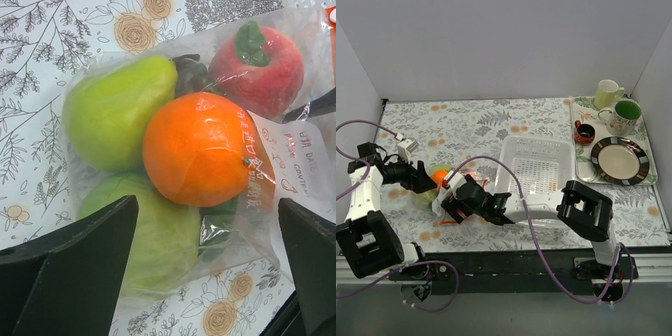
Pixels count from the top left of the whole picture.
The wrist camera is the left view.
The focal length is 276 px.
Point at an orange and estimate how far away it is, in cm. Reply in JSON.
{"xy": [198, 147], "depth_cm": 14.9}
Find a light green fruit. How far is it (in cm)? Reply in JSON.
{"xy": [113, 113], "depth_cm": 17.2}
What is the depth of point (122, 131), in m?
0.17
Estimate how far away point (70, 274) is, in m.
0.08
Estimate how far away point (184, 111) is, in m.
0.16
